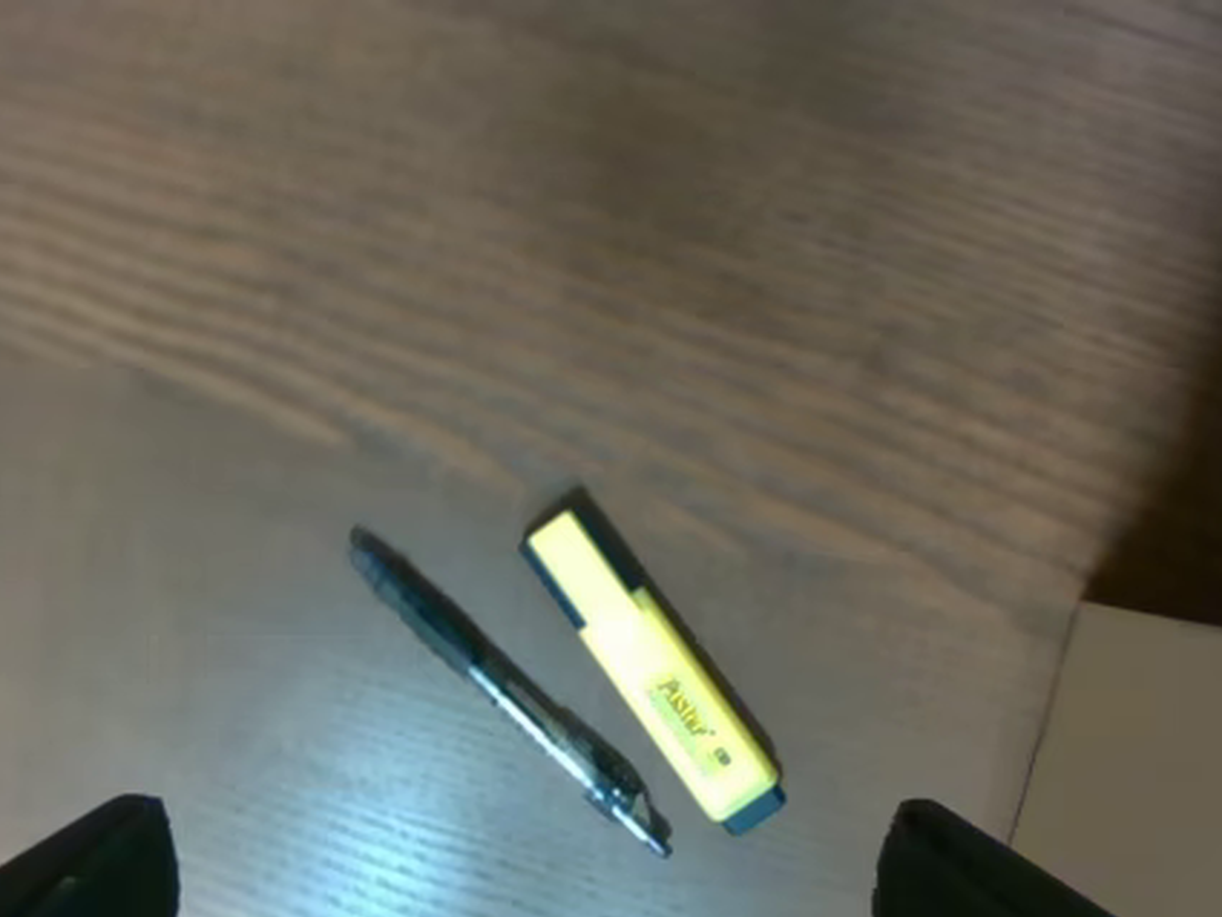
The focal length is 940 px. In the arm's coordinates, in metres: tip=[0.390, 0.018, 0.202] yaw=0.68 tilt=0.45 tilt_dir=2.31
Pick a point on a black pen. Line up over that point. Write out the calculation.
Black pen: pixel (406, 590)
Where the gripper would land: (532, 615)
Gap right in the picture: about -0.040 m
Gap up in the picture: about 0.008 m
Picture right, in the arm's axes = (cos(yaw), sin(yaw)) = (cos(0.68), sin(0.68)) = (0.778, 0.629)
Picture up, in the arm's axes = (-sin(yaw), cos(yaw)) = (-0.629, 0.778)
Move = gap right * picture right + gap up * picture up = -0.040 * (0.778, 0.629) + 0.008 * (-0.629, 0.778) = (-0.036, -0.019) m
Target = tip + move = (0.390, 0.018) + (-0.036, -0.019) = (0.354, -0.001) m
Distance to move = sqrt((-0.036)^2 + (-0.019)^2) = 0.041 m
Lined up before moving (within 0.02 m)? 0.041 >= 0.02, so no
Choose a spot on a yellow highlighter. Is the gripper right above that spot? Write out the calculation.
Yellow highlighter: pixel (579, 556)
Where the gripper would land: (532, 615)
Gap right in the picture: about 0.015 m
Gap up in the picture: about 0.020 m
Picture right, in the arm's axes = (cos(yaw), sin(yaw)) = (cos(0.68), sin(0.68)) = (0.778, 0.629)
Picture up, in the arm's axes = (-sin(yaw), cos(yaw)) = (-0.629, 0.778)
Move = gap right * picture right + gap up * picture up = 0.015 * (0.778, 0.629) + 0.020 * (-0.629, 0.778) = (-0.001, 0.025) m
Target = tip + move = (0.390, 0.018) + (-0.001, 0.025) = (0.389, 0.043) m
Distance to move = sqrt((-0.001)^2 + 0.025^2) = 0.025 m
Lined up (within 0.02 m)? 0.025 >= 0.02, so no
